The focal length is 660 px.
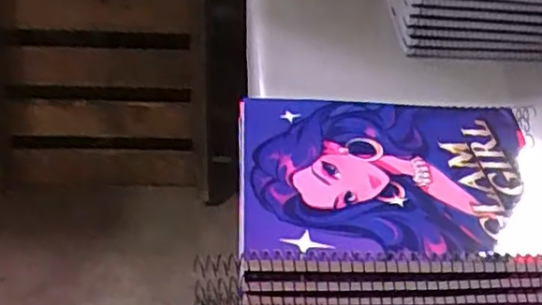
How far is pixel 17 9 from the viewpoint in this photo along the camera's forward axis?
4.510 ft

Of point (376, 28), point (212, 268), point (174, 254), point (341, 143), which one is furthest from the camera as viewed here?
point (174, 254)

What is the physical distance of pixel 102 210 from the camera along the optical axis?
1552 millimetres

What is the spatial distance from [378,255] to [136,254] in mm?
1159

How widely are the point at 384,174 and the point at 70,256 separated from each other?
1.219m

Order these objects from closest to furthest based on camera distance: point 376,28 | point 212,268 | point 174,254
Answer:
point 212,268, point 376,28, point 174,254

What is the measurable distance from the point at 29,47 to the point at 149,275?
21.11 inches

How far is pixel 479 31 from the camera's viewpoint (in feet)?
2.205

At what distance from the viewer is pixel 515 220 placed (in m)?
0.398

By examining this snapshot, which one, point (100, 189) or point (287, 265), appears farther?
point (100, 189)

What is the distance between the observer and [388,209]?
15.53 inches

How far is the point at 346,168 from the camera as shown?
41.6cm

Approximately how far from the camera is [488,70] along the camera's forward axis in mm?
706

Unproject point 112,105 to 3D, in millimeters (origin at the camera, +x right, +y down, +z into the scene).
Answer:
(-351, -106, 1521)

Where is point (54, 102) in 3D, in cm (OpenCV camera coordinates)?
(-47.3, -11.1, 151.1)

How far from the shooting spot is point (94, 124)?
5.039ft

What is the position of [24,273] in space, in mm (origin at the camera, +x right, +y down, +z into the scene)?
(-513, 254, 1449)

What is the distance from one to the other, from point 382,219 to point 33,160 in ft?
4.236

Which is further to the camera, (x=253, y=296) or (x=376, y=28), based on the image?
(x=376, y=28)

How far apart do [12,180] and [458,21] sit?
116.6cm

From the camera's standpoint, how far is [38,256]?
1.508m

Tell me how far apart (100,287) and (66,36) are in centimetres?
53.3

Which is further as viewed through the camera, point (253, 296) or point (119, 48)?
point (119, 48)
